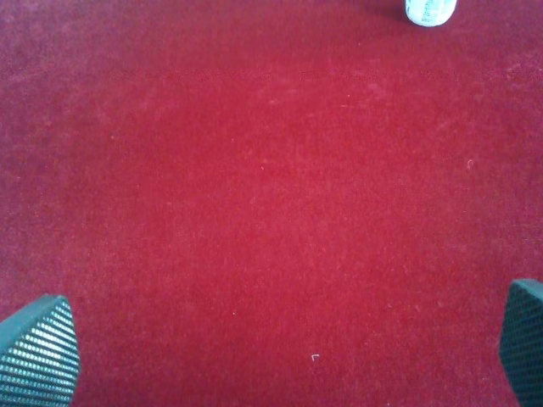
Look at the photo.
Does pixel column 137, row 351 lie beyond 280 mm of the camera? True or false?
True
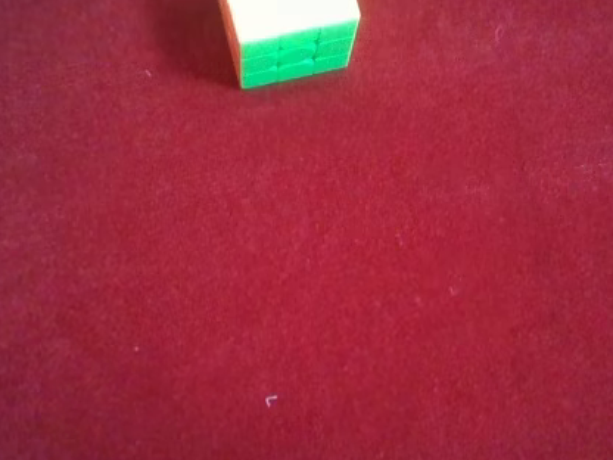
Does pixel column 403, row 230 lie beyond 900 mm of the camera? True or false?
False
